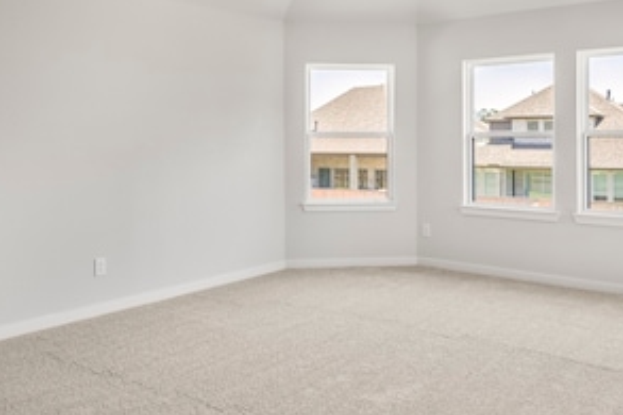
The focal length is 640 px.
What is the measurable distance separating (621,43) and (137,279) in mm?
4324

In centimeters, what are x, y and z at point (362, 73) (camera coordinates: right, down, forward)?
(52, -135, 630)

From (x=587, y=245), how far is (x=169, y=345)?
3.49 m

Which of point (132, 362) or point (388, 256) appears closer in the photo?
point (132, 362)

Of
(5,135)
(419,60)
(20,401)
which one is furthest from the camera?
(419,60)

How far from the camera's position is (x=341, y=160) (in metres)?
6.36

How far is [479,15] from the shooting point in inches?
228

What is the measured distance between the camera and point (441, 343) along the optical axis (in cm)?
408

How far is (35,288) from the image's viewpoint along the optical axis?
4.55m

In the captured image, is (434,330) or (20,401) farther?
(434,330)

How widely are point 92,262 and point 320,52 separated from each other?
9.34 feet

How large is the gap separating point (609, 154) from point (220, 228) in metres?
3.41

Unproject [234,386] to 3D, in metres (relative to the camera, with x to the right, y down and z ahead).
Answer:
(-0.39, 0.92, 3.47)

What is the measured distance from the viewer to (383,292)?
5357 millimetres

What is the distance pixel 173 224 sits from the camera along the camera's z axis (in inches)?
211

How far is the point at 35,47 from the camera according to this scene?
14.4 ft

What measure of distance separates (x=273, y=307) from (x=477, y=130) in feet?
8.57

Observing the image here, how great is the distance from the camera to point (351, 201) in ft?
20.8

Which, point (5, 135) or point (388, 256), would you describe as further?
point (388, 256)

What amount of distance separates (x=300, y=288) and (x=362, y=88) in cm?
212

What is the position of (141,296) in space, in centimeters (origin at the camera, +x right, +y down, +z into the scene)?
(-131, 68, 517)

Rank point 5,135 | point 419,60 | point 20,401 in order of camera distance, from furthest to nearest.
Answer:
1. point 419,60
2. point 5,135
3. point 20,401

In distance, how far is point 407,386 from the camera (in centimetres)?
341
